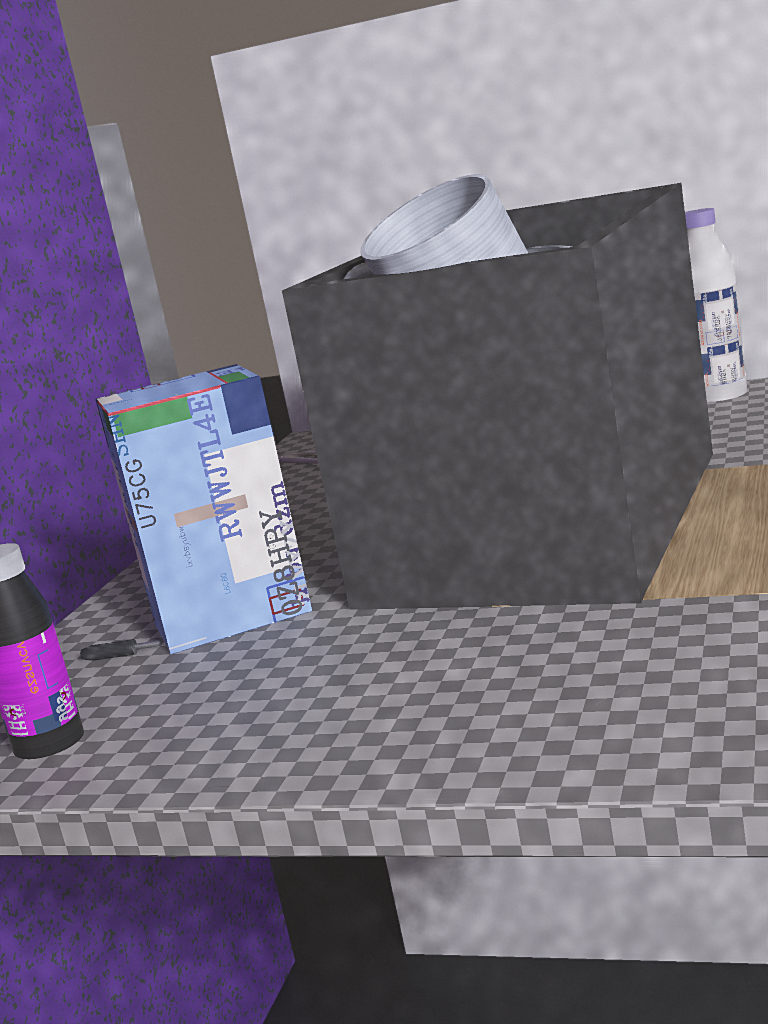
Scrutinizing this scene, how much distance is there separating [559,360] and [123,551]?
0.733m

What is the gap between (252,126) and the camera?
4.372 ft

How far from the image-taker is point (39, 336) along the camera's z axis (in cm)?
124.3

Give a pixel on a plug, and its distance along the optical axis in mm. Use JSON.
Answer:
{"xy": [115, 649], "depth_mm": 855}

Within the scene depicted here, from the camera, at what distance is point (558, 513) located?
780 millimetres

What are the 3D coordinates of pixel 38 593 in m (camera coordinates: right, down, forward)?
(-0.198, 0.047, 0.727)

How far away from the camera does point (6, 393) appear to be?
3.883 feet

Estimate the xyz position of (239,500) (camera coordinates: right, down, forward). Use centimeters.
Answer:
(-9.6, -0.8, 83.8)

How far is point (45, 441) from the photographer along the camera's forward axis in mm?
1237

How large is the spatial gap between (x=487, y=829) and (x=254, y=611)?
0.307 metres

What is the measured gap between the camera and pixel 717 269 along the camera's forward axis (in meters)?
1.156

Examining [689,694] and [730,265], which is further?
[730,265]

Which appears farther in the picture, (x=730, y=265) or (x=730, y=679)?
(x=730, y=265)

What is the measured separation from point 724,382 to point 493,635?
1.706 feet

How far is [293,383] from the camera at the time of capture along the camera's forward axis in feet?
4.658

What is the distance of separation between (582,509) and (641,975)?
95.7 cm

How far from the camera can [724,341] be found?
1175mm

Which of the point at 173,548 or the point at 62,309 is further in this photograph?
the point at 62,309
